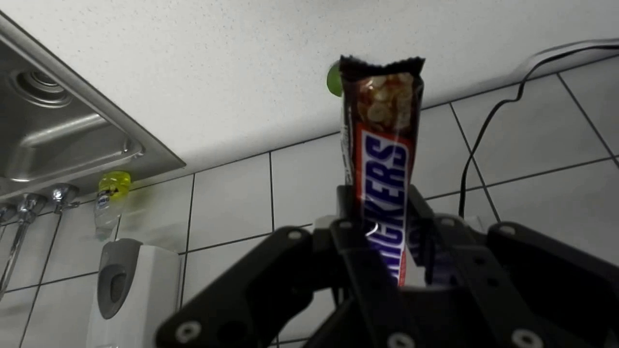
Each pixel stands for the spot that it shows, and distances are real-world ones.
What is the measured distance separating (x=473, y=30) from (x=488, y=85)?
6.20 inches

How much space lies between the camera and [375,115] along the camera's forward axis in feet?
0.433

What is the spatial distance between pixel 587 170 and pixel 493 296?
0.649m

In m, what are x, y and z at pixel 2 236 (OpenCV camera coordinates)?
(-0.851, 0.182, 0.970)

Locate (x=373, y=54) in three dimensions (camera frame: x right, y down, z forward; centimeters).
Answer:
(10.5, -20.0, 61.0)

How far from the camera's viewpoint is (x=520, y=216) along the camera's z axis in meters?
0.579

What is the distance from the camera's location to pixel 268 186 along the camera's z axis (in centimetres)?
77.2

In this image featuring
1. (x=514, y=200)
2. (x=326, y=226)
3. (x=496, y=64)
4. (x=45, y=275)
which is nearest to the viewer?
(x=326, y=226)

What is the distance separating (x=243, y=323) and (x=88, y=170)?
884 mm

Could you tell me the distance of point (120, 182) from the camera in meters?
0.808

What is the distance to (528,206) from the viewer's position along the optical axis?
58.3cm

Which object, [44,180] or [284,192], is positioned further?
[44,180]

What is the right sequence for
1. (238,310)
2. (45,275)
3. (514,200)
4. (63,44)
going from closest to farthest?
1. (238,310)
2. (63,44)
3. (514,200)
4. (45,275)

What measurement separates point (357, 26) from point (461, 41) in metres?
0.189

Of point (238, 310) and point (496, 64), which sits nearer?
point (238, 310)

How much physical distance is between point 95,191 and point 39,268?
8.79 inches

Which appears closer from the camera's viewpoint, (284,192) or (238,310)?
(238,310)

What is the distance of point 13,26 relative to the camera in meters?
0.505

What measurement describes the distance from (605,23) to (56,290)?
48.29 inches

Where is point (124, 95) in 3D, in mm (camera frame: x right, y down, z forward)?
(-338, -133, 635)

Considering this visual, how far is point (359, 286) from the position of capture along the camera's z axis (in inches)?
3.42

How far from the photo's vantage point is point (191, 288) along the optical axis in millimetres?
702

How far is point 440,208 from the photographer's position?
2.056 feet
